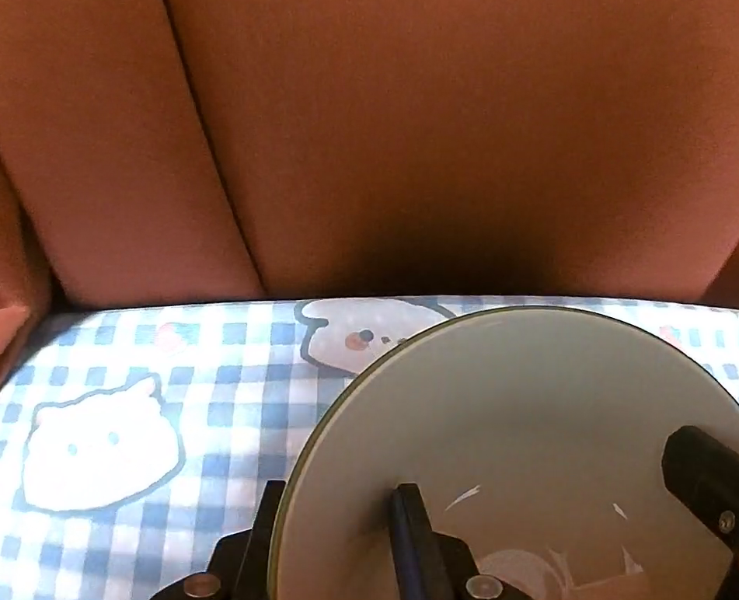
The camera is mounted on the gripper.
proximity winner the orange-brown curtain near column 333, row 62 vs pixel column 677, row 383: Pixel column 677, row 383
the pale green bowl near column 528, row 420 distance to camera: 4.9 inches
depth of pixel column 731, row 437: 3.8 inches
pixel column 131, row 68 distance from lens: 6.4 inches
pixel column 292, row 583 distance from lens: 3.0 inches
